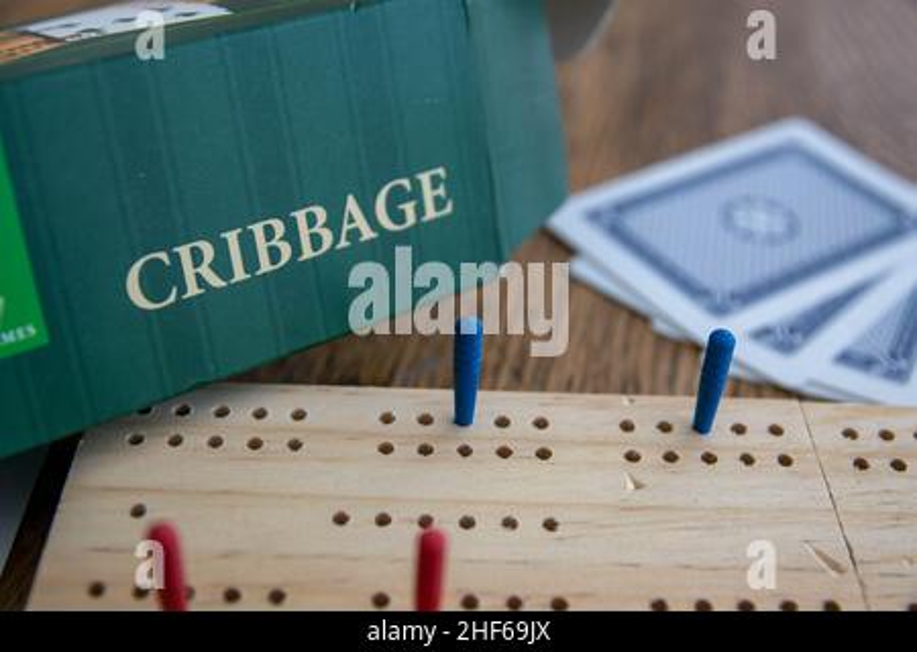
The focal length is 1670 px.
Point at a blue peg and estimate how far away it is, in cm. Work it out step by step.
Location: (467, 367)
Opposite edges: (463, 424), (469, 318)
Size in pixels = √((469 - 463)² + (424 - 318)²) = 106 px
True size ≈ 2.2 cm
Distance = focal length × true size / size in pixels = 1670 × 2.2 / 106 = 34.7 cm
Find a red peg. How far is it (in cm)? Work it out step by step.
Location: (170, 569)
Opposite edges: (164, 524), (176, 610)
Size in pixels = √((176 - 164)² + (610 - 524)²) = 87 px
True size ≈ 1.6 cm
Distance = focal length × true size / size in pixels = 1670 × 1.6 / 87 = 30.7 cm
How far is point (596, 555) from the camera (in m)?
0.32
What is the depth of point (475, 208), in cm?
36.5
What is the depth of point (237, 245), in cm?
33.9
